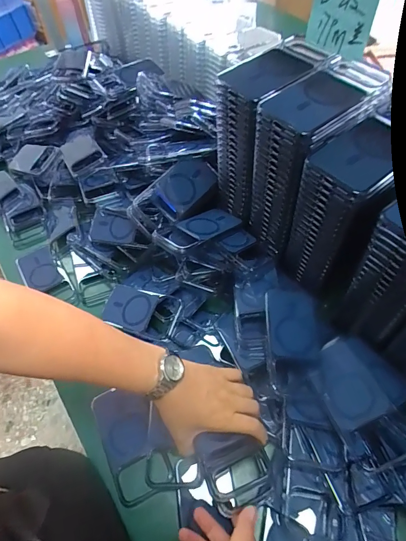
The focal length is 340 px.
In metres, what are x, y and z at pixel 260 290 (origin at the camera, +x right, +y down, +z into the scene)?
(0.088, 0.031, 0.523)

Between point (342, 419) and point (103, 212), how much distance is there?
505 millimetres

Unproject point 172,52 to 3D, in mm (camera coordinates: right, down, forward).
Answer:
(-74, -531, 836)

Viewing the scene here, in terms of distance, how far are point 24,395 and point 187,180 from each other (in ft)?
3.713

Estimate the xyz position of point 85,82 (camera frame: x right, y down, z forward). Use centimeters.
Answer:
(-26.2, -42.1, 76.8)

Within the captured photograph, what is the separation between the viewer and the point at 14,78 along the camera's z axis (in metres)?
1.011

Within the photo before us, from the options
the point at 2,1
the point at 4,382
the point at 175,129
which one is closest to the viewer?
the point at 175,129

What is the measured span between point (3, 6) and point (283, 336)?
2401 mm

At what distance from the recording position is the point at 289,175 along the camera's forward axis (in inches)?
16.91

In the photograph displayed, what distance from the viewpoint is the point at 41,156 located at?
0.740m

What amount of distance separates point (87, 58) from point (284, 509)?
996mm

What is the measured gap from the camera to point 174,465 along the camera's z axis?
46.5 cm

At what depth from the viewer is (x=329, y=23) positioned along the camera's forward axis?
346 millimetres

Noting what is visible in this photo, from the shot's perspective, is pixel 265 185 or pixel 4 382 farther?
pixel 4 382

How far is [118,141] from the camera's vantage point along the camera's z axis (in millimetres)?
727

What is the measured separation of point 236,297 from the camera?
537 millimetres

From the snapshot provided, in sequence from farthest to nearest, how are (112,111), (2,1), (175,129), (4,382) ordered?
1. (2,1)
2. (4,382)
3. (112,111)
4. (175,129)

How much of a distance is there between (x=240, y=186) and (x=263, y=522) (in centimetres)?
45.5

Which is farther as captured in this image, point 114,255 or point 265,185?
point 114,255

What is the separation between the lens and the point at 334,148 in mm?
388

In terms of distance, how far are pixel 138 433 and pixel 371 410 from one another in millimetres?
310

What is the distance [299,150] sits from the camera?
0.389m

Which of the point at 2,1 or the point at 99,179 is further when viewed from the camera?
the point at 2,1
